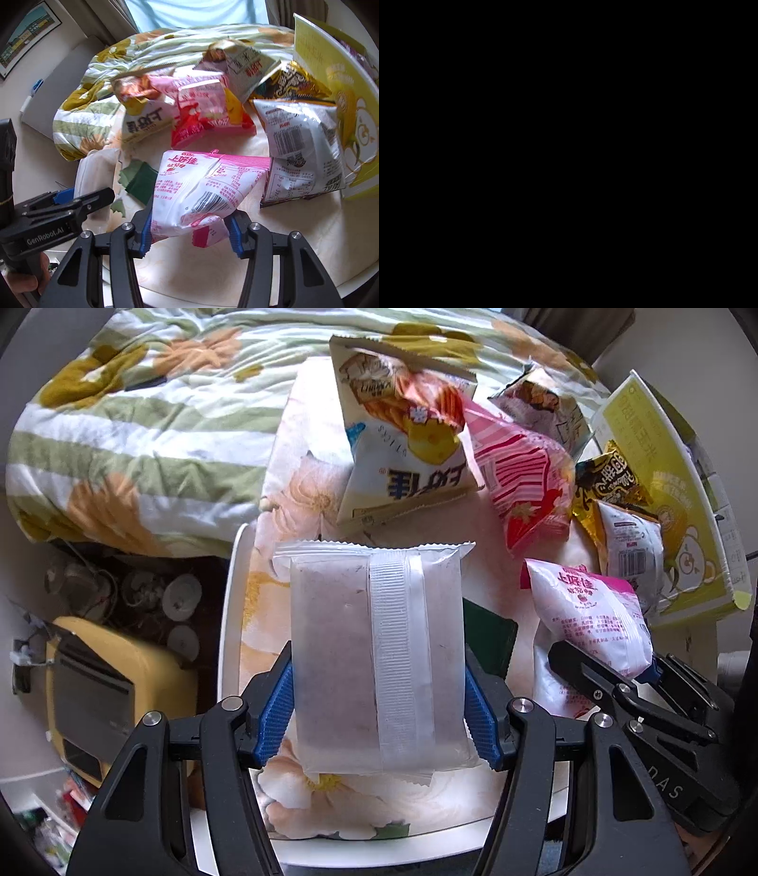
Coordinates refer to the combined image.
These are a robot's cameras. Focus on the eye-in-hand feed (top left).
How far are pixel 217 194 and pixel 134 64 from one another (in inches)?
41.97

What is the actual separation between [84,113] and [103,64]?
1.474 ft

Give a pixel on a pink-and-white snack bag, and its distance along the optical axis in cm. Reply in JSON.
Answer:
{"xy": [201, 187], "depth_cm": 8.7}

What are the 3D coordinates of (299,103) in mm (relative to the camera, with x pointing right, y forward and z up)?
(108, 105, 58)

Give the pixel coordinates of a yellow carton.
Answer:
(343, 95)

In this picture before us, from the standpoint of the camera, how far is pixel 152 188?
18.8 centimetres

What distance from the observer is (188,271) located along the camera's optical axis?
13.9cm

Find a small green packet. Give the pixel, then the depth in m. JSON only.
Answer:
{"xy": [140, 180], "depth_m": 0.200}

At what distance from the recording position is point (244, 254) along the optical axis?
0.06m

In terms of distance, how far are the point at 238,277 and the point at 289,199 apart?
106 millimetres

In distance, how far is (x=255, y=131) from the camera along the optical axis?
0.18 m

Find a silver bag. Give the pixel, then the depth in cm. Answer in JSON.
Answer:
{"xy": [303, 142], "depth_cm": 9.8}

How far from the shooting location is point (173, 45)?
26.43 inches

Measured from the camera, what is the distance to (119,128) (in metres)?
0.26

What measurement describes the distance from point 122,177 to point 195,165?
0.542 ft

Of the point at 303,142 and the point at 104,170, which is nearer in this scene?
the point at 303,142

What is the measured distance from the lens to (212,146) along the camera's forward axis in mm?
191

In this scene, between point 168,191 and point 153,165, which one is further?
point 153,165

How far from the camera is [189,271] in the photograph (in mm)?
139

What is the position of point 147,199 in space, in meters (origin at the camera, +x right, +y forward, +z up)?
(-0.058, 0.186, -0.051)

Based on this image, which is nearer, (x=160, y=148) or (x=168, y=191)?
(x=168, y=191)
